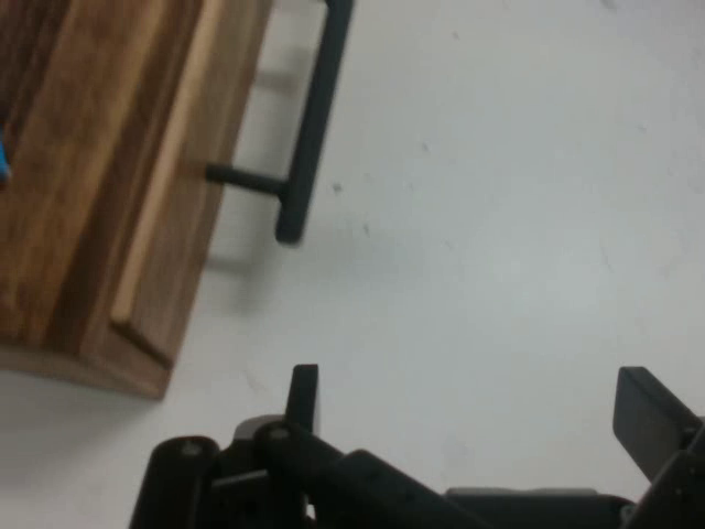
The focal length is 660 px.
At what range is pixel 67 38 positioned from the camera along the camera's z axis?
0.283 metres

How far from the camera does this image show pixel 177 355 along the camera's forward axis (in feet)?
1.224

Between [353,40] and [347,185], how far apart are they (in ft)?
0.361

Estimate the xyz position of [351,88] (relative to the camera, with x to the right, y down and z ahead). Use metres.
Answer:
(-0.001, -0.117, 0.447)

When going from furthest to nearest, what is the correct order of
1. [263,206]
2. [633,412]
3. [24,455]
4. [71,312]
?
[263,206], [24,455], [71,312], [633,412]

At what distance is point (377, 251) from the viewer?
0.408 m

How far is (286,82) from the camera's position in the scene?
0.445 meters

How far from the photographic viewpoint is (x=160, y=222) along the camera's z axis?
279 mm

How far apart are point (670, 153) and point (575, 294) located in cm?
12.4

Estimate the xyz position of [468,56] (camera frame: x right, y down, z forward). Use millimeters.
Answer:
(79, -143, 461)

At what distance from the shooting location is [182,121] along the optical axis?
28.7 centimetres

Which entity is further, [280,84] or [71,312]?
[280,84]

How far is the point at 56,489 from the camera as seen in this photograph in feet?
1.155

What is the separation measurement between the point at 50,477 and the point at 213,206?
0.553 feet

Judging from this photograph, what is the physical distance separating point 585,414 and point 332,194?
19.9 centimetres

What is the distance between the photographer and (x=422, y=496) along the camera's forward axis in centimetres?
10.2

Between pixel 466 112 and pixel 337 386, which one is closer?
pixel 337 386
